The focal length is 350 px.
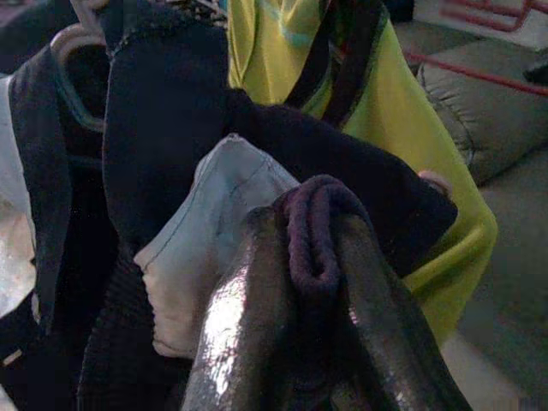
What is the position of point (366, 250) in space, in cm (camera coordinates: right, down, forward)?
(1.7, 0.9, 6.7)

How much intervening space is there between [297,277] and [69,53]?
0.127m

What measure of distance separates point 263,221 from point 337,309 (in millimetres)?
24

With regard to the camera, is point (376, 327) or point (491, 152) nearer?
point (376, 327)

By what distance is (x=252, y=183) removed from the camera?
0.356 feet

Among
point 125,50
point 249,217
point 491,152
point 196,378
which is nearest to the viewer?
point 196,378

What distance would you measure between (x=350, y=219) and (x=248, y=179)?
42 mm

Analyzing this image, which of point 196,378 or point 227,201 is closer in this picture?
point 196,378

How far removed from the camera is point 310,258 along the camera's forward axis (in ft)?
0.217

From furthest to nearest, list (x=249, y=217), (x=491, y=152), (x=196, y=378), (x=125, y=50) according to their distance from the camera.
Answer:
(x=491, y=152) > (x=125, y=50) > (x=249, y=217) > (x=196, y=378)

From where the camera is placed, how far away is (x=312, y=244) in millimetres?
69

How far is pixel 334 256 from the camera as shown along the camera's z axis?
6.6 centimetres

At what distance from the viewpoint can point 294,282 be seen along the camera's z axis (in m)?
0.062

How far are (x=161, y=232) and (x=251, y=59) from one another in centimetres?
30.5

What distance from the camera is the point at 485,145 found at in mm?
555

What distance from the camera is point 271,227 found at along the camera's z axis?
73mm

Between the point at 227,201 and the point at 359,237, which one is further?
the point at 227,201

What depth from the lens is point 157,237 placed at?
9.4 centimetres

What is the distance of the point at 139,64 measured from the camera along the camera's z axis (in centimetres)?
10.4

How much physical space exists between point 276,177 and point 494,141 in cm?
57.3

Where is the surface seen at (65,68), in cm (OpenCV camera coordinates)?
(-8.0, -5.1, 13.0)

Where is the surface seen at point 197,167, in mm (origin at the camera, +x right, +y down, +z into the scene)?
(-24, -11, 106)
